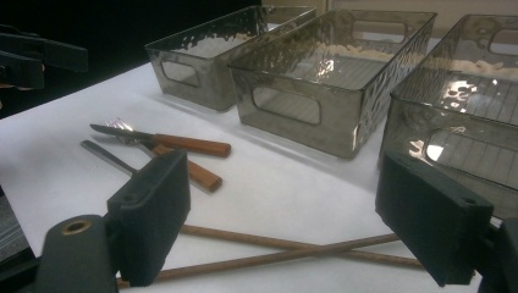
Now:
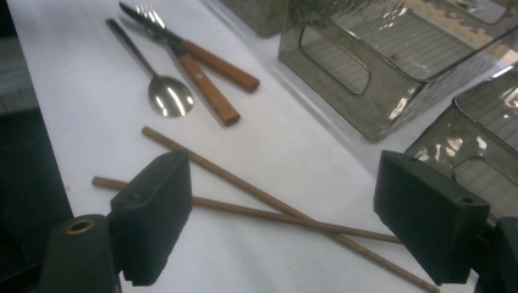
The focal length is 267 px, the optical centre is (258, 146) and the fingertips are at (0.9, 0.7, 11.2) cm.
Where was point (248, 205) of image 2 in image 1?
[252, 254]
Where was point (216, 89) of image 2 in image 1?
[193, 164]
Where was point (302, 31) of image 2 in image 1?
[251, 92]
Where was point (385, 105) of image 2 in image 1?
[341, 122]
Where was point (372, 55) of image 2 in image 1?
[313, 86]
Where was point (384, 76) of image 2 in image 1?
[329, 99]
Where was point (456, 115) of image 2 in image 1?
[399, 103]
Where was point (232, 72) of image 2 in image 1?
[204, 146]
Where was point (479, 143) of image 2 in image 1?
[429, 118]
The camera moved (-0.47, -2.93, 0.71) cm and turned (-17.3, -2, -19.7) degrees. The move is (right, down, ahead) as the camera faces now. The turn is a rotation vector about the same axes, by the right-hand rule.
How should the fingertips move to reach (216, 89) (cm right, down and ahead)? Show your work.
In image 1: (193, 164)
Lens distortion: small
Without the rotation = (193, 164) rotated by (17.3, 2, 19.7) degrees = (212, 61)
Disparity in y = 61 - 89 = -28 px
Pixels from centre = 61 - 146 = -85 px
Depth = (focal length × move down - pixels from centre × move ahead) / disparity = (267 × (-2.93) - (-85) × 0.71) / (-28) = (-782.31 - (-60.35)) / (-28) = -721.96 / (-28) = 25.8 cm
Right of the camera = (x - centre x) × depth / focal length = (216 - 258) × 25.8 / 267 = -4.1 cm
Down from the camera = (y - centre y) × depth / focal length = (89 - 146) × 25.8 / 267 = -5.5 cm
Offset = (right, down, depth) - fingertips = (-4.1, -5.5, 25.8) - (0.9, 0.7, 11.2) = (-5.0, -6.2, 14.6) cm
Between the fingers? no
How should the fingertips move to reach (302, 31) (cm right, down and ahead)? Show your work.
In image 1: (251, 92)
Lens distortion: small
Without the rotation = (251, 92) rotated by (17.3, 2, 19.7) degrees = (296, 4)
Disparity in y = 4 - 31 = -27 px
Pixels from centre = 4 - 146 = -142 px
Depth = (focal length × move down - pixels from centre × move ahead) / disparity = (267 × (-2.93) - (-142) × 0.71) / (-27) = (-782.31 - (-100.82)) / (-27) = -681.49 / (-27) = 25.2 cm
Right of the camera ≈ 4.2 cm
Down from the camera ≈ -11.0 cm
Offset = (right, down, depth) - fingertips = (4.2, -11.0, 25.2) - (0.9, 0.7, 11.2) = (3.3, -11.7, 14.0) cm
Between the fingers? no
